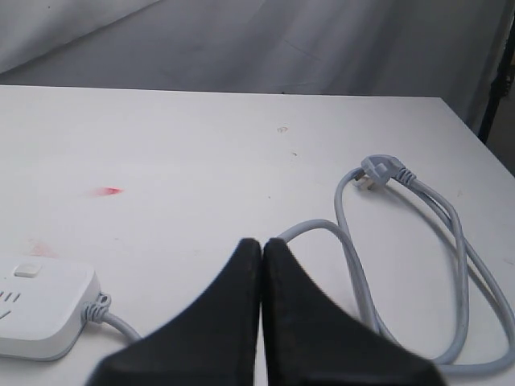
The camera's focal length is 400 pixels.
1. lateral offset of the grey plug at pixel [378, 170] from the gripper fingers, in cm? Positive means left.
-13.5
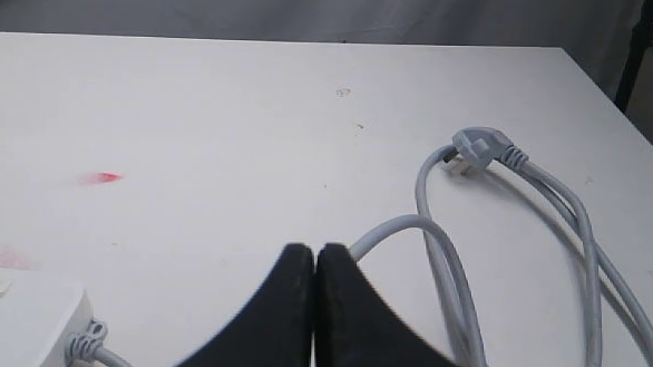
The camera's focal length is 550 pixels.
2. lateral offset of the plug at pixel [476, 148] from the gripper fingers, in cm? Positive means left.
-13.5
